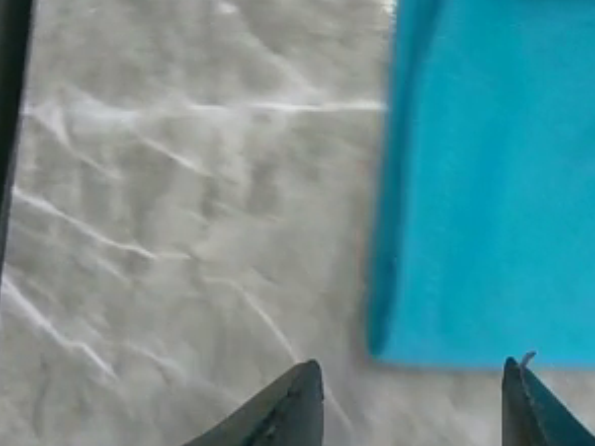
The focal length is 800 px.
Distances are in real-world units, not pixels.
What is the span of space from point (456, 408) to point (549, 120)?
0.081 metres

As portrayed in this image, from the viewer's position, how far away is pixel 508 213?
0.666 ft

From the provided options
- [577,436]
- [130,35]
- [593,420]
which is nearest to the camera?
[577,436]

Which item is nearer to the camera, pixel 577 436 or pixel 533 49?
pixel 577 436

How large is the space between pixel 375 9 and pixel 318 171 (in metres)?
0.041

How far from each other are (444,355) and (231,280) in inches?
2.31

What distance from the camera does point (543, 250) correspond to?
20.5cm

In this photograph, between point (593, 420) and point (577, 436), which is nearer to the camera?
point (577, 436)

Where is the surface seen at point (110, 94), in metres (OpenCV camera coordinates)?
(-0.041, -0.029, 0.192)

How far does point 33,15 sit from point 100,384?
85 mm

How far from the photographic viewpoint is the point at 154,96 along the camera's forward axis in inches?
7.58

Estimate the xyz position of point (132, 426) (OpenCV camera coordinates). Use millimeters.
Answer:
(-40, 51, 203)

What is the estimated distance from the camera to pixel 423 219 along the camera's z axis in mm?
201

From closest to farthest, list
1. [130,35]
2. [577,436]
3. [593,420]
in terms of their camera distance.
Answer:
[577,436]
[130,35]
[593,420]

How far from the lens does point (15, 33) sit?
7.38 inches

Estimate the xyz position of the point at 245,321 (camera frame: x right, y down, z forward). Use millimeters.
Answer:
(-12, 25, 202)

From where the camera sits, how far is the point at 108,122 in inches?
7.58

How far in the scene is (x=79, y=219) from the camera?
195mm

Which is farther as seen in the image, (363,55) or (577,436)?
(363,55)

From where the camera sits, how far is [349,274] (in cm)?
20.3

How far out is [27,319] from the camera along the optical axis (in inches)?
7.76

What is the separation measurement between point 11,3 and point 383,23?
0.267 feet
